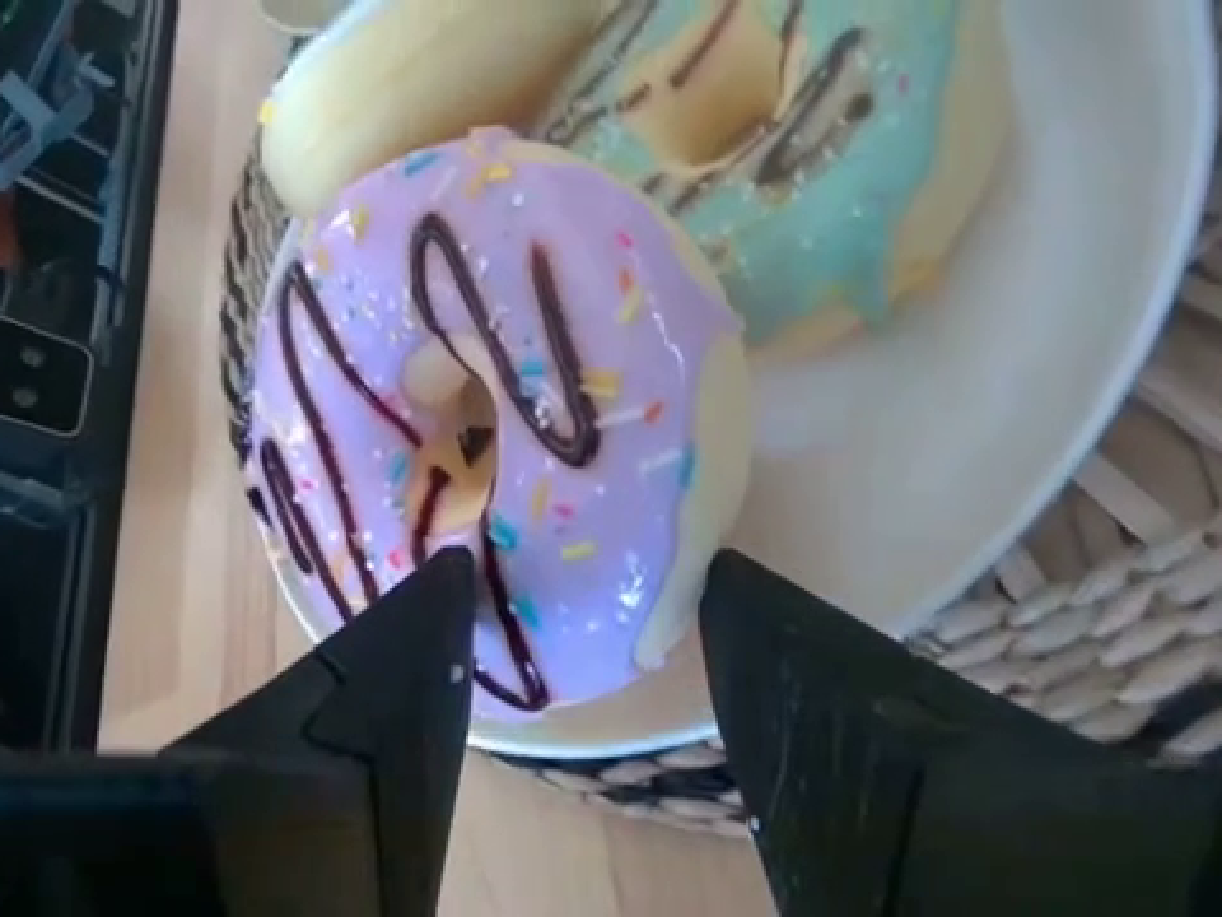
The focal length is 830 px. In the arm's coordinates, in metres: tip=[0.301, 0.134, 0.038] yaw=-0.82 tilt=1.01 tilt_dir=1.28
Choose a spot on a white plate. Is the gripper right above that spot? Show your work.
White plate: at (933, 431)
Spot straight below the gripper: (598, 597)
Offset right in the image ≈ 0.039 m
Offset up in the image ≈ 0.025 m
Image right, in the arm's axes = (cos(yaw), sin(yaw)) = (cos(-0.82), sin(-0.82)) = (0.682, -0.731)
Image up, in the arm's axes = (-sin(yaw), cos(yaw)) = (0.731, 0.682)
Move = offset right × image right + offset up × image up = 0.039 × (0.682, -0.731) + 0.025 × (0.731, 0.682) = (0.045, -0.011) m
New position = tip + move = (0.301, 0.134) + (0.045, -0.011) = (0.346, 0.123) m
Distance to move = √(0.045² + (-0.011)²) = 0.046 m
Lined up (within 0.02 m)? 0.046 ≥ 0.02, so no
